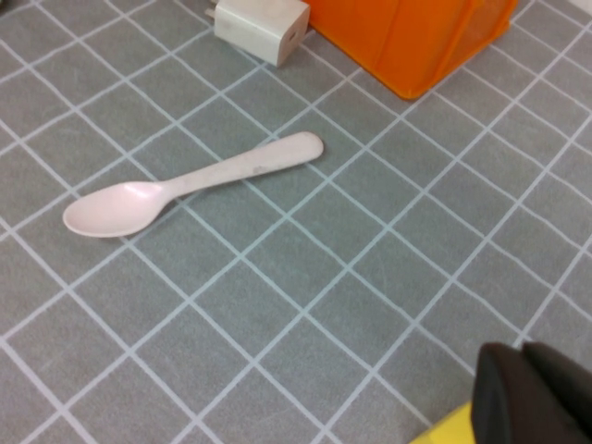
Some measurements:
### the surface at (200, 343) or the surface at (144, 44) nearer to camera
surface at (200, 343)

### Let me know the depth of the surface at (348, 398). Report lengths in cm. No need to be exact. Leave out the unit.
28

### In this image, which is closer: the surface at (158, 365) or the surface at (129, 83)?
surface at (158, 365)

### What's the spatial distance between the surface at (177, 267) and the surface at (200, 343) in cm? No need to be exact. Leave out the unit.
5

